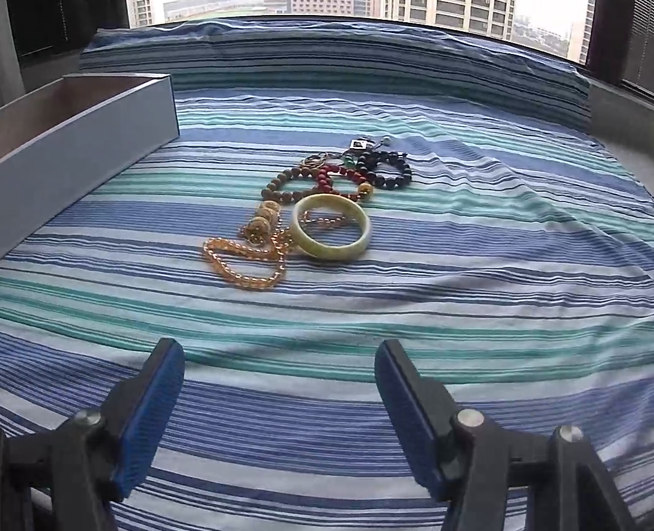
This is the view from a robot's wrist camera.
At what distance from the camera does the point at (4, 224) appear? approximately 281 millimeters
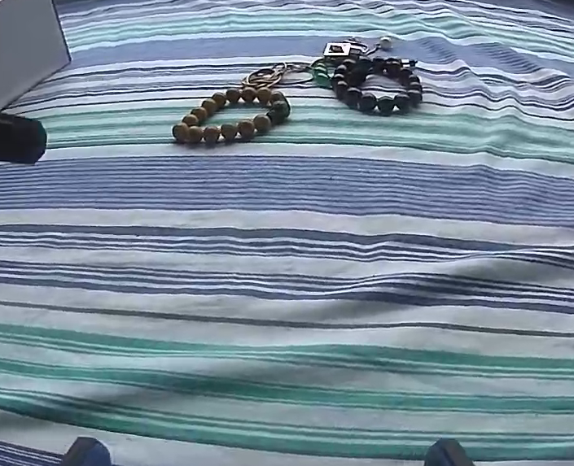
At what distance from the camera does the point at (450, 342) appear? approximately 207 millimeters
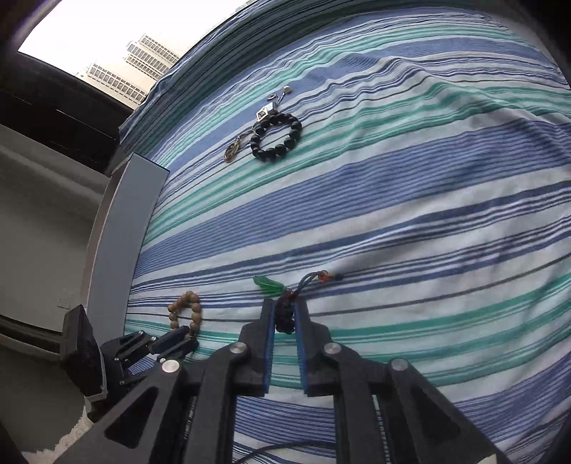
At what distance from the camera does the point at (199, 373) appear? approximately 68 millimeters
